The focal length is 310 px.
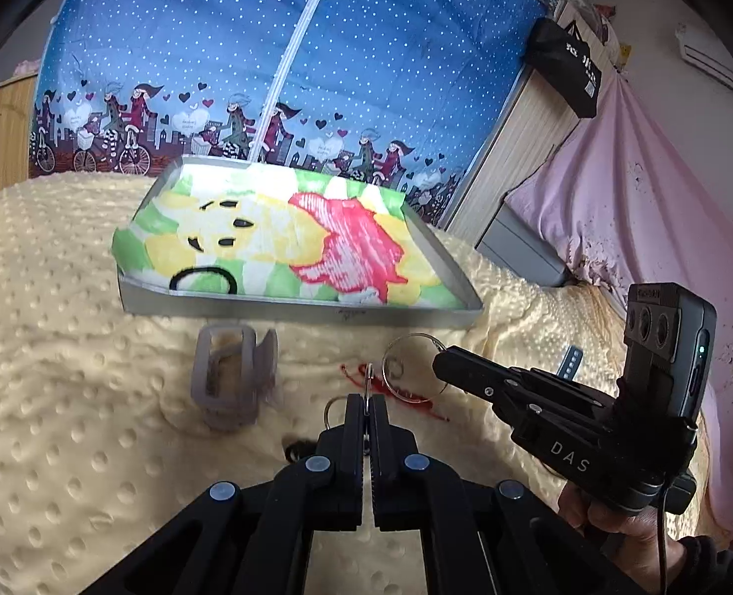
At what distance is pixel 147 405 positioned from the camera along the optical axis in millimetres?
133

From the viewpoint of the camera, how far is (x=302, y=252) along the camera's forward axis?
316 millimetres

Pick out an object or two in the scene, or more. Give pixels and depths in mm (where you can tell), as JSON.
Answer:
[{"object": "silver tray", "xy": [294, 307], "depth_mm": 221}, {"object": "hoop", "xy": [411, 366]}, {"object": "black band", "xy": [205, 277]}]

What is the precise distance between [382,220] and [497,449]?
34.5 cm

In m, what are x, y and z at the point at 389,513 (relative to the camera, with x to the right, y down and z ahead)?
(0.006, 0.052, 0.060)

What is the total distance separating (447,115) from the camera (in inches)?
32.88

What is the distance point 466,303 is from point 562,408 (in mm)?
234

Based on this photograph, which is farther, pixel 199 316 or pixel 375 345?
pixel 375 345

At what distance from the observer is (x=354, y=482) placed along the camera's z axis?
0.229 feet

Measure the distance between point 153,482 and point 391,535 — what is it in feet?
0.43

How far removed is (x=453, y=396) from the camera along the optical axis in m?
0.26

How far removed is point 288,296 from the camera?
0.26 m

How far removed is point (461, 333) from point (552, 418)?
0.720 ft

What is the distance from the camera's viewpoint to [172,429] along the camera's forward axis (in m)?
0.13

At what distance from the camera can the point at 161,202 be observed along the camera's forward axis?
0.26 m

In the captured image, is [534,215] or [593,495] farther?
[534,215]

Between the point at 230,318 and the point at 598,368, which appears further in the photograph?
the point at 598,368

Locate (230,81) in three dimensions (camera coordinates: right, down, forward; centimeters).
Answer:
(-33.6, -55.9, 57.2)
